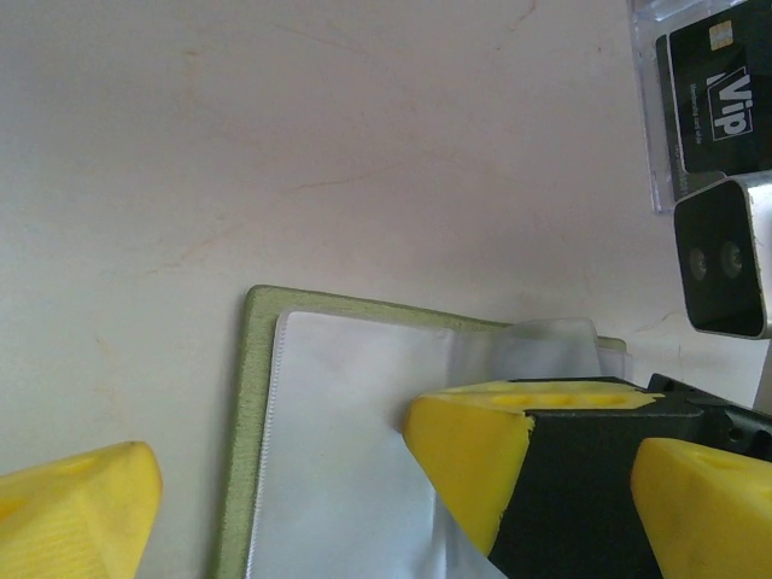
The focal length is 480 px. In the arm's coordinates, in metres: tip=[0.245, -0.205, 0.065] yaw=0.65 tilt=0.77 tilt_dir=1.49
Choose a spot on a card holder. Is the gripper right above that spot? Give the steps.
Card holder: at (344, 410)
Going straight down, the gripper lands at: (302, 427)
Offset right in the picture: about 0.014 m
Offset up in the picture: about 0.003 m
Picture right, in the arm's axes = (cos(yaw), sin(yaw)) = (cos(0.65), sin(0.65)) = (0.796, 0.605)
Picture up, in the arm's axes = (-sin(yaw), cos(yaw)) = (-0.605, 0.796)
Move = offset right * picture right + offset up * picture up = 0.014 * (0.796, 0.605) + 0.003 * (-0.605, 0.796) = (0.009, 0.011) m
Goal = tip + move = (0.245, -0.205) + (0.009, 0.011) = (0.254, -0.194) m
Length of the move = sqrt(0.009^2 + 0.011^2) = 0.014 m
Lined up (within 0.02 m)? 0.014 < 0.02, so yes
